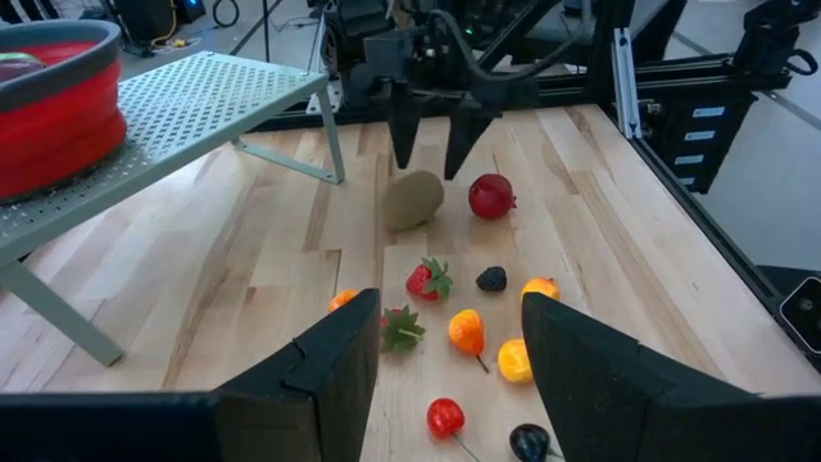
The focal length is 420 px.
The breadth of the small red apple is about 4.6 centimetres.
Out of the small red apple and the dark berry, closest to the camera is the dark berry.
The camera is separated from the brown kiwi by 45.2 centimetres.
